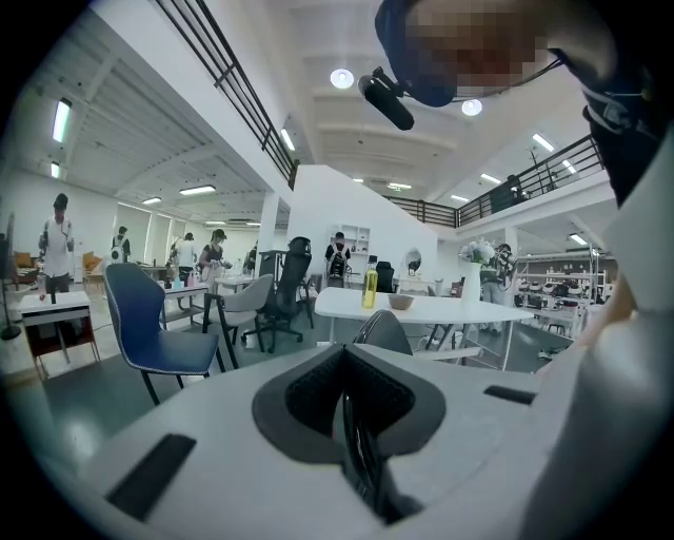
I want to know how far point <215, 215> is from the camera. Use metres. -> 5.126 metres
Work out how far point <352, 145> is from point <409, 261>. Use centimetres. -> 505.5 centimetres
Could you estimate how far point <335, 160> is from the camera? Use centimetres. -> 632.2 centimetres
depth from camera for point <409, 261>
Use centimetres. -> 363.4 centimetres
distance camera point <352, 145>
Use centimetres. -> 530.7 centimetres
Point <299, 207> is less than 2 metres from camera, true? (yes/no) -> no
